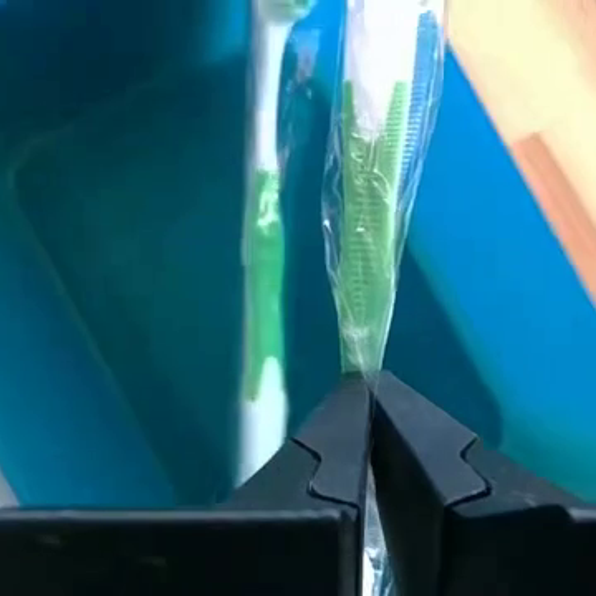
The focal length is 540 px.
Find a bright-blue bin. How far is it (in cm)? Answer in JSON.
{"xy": [98, 249], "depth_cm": 16.8}
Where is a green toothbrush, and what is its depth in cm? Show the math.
Position in the image: (370, 217)
Edge pixels: (324, 185), (414, 197)
Size in the image = √((414 − 324)² + (197 − 185)²) = 91 px
Physical size ≈ 1.8 cm
Depth = focal length × physical size ÷ size in the image = 540 × 1.8 ÷ 91 = 10.7 cm
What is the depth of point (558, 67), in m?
0.19
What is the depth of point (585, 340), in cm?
12.9
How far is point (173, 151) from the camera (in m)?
0.17
